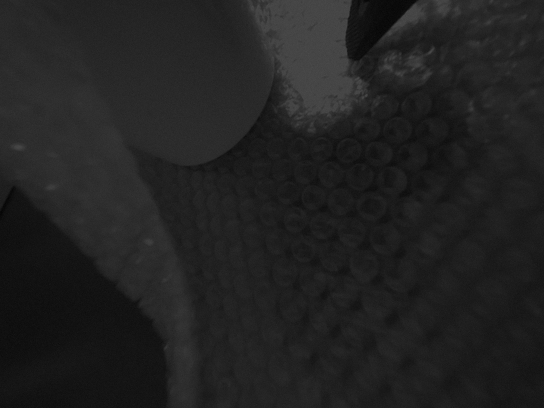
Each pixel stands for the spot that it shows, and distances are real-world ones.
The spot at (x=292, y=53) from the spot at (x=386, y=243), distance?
0.094 metres
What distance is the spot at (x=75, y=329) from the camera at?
0.126 metres
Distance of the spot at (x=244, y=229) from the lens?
0.101 metres
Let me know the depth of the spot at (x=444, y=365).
0.069 metres
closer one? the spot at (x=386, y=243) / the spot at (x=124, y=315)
the spot at (x=386, y=243)
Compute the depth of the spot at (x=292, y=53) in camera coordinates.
0.114 metres
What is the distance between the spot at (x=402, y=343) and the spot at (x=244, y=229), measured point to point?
0.066 metres
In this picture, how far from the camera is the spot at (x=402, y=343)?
0.073 metres
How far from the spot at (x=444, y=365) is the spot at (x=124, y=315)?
0.134 metres
